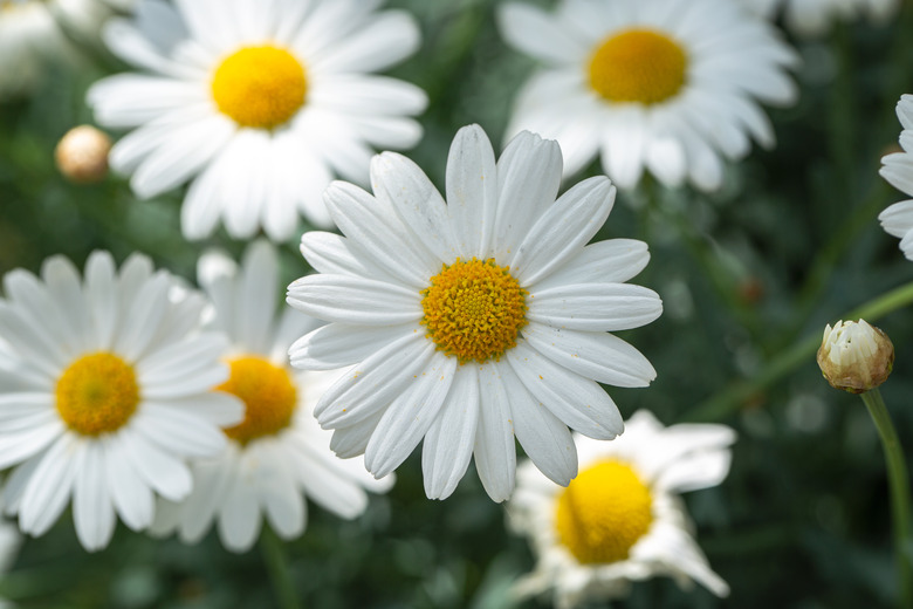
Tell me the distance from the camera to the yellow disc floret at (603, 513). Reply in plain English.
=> Maybe 216 mm.
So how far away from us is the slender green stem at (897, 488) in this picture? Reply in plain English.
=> Close to 200 mm.
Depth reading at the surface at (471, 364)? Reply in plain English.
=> Maybe 193 mm.
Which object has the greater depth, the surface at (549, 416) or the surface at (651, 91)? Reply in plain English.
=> I think the surface at (651, 91).
